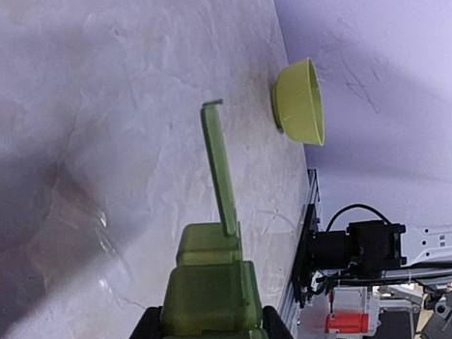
[request] Do I correct left or right to get aligned with the lime-green bowl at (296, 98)?
[reply] right
[request] If the hand keeps moving straight where it points, how far until the fingertips are level with the lime-green bowl? Roughly is fine.
[reply] 12 inches
